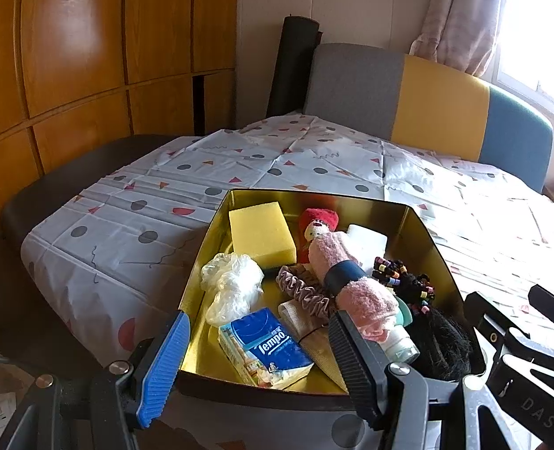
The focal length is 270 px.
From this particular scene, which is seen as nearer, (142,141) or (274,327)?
(274,327)

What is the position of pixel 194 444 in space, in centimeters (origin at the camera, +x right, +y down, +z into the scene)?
(-7.1, 19.6, 17.7)

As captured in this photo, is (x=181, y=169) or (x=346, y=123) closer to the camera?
(x=181, y=169)

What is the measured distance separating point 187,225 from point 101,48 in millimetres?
746

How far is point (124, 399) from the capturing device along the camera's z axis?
0.057 metres

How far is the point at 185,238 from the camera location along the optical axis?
14.19 inches

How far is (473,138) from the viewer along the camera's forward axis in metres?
0.820

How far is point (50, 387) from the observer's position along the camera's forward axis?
0.049 m

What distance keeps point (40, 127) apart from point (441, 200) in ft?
3.513

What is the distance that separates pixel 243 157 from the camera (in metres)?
0.607

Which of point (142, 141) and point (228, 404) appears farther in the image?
point (142, 141)

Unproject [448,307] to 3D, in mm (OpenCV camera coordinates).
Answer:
(189, 87, 245)

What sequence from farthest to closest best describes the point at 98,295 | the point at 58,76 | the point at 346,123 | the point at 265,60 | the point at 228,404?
the point at 265,60
the point at 346,123
the point at 58,76
the point at 98,295
the point at 228,404

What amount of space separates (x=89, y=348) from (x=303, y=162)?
21.02 inches

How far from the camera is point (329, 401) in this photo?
0.528 feet

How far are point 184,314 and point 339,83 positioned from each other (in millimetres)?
1117

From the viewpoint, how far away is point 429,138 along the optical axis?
902 mm

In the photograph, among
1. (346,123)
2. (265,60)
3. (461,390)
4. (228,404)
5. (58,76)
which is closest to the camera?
(461,390)

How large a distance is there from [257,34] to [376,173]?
1.163m

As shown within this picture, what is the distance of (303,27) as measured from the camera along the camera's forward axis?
39.56 inches

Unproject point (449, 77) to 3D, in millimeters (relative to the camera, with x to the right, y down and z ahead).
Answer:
(685, -586, 791)

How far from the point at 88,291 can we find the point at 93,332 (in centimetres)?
5.8

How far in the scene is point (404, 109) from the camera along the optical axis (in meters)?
0.910
